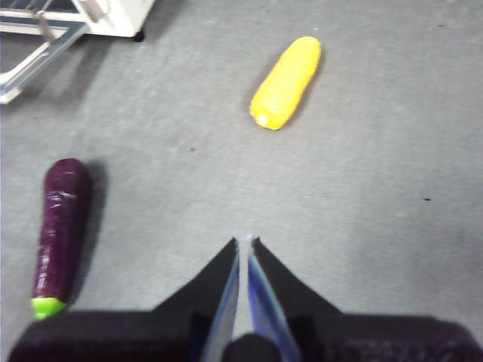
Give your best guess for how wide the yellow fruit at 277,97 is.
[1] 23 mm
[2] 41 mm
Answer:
2
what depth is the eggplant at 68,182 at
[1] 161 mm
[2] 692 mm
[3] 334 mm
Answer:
3
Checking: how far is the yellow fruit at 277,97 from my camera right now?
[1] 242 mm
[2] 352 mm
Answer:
2
